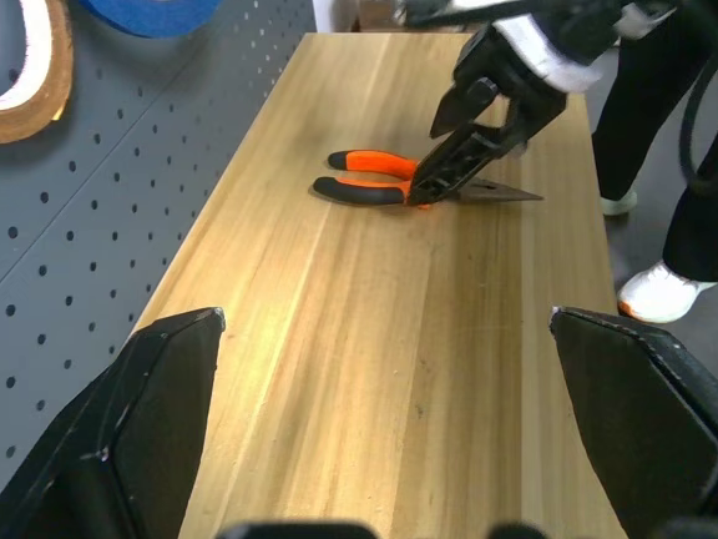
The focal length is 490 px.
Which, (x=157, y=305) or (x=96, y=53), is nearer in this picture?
(x=96, y=53)

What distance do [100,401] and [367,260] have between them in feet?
0.892

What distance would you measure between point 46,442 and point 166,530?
0.075 feet

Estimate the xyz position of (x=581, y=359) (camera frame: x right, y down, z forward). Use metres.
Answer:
(0.043, 0.017, 0.095)

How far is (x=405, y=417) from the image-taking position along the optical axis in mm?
260

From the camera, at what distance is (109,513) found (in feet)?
0.199

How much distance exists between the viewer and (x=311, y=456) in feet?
0.820

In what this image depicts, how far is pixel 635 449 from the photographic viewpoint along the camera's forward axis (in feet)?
0.253

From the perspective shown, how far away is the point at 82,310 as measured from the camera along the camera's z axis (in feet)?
0.868

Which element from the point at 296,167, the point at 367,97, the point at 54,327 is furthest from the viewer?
the point at 367,97

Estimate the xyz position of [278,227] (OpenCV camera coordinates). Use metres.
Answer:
(-0.059, -0.030, 0.361)

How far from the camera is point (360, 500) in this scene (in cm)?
23.4

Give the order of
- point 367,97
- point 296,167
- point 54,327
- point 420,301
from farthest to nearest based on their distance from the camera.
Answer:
point 367,97 → point 296,167 → point 420,301 → point 54,327

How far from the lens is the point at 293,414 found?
26.5 centimetres

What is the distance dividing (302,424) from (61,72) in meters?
0.206

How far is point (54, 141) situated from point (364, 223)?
197 mm

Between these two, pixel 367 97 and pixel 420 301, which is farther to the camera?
pixel 367 97

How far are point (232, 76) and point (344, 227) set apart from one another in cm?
16.6

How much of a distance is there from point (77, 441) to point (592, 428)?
0.085m

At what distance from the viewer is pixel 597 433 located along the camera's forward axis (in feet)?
0.290

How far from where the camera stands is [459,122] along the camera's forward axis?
0.926 ft

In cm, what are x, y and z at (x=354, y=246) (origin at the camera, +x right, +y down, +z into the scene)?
(-0.3, -1.6, 34.3)

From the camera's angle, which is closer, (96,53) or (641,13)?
(641,13)
